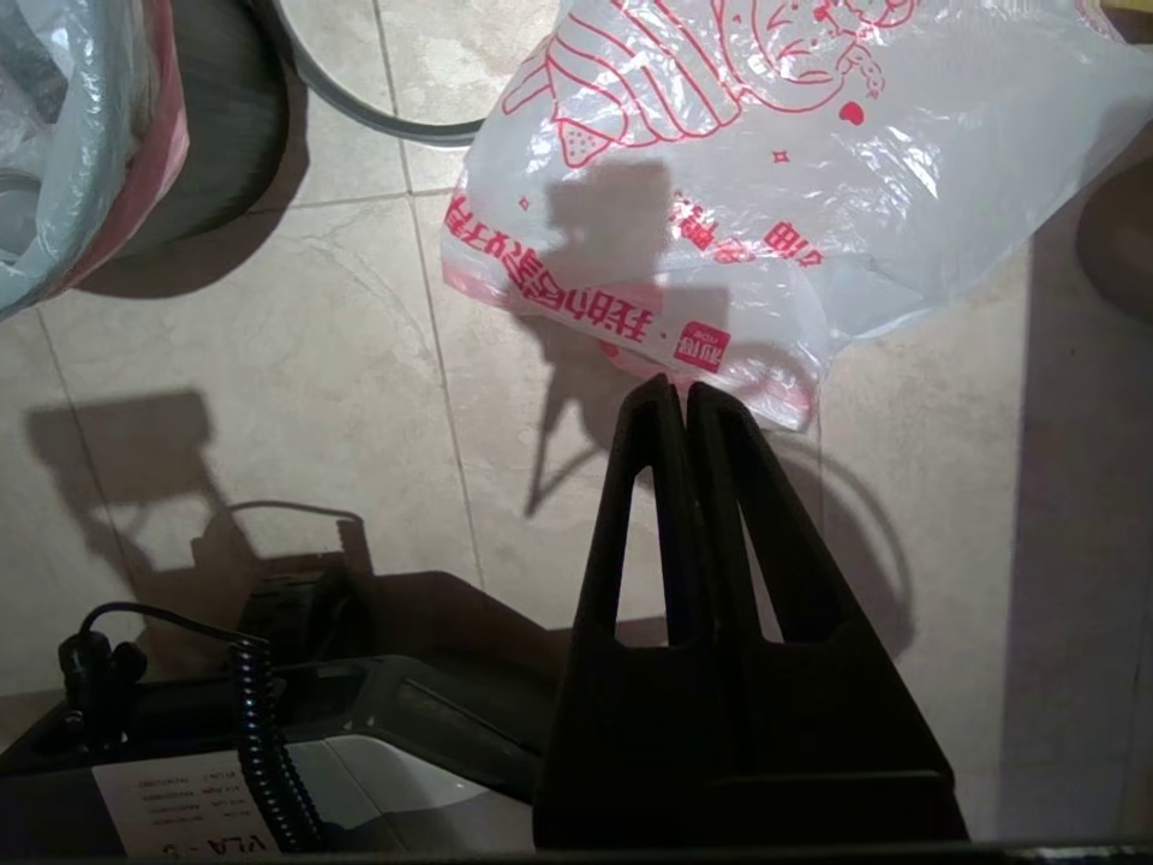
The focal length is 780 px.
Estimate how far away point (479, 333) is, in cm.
62.3
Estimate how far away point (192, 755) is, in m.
0.43
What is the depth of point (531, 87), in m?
0.49
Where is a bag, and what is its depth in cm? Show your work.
Location: (765, 166)
Opposite edges: (447, 214), (1050, 214)
Span in pixels = 1050 − 447 = 603 px
Actual span ≈ 40.7 cm
Depth = focal length × actual span / span in pixels = 780 × 40.7 / 603 = 52.6 cm
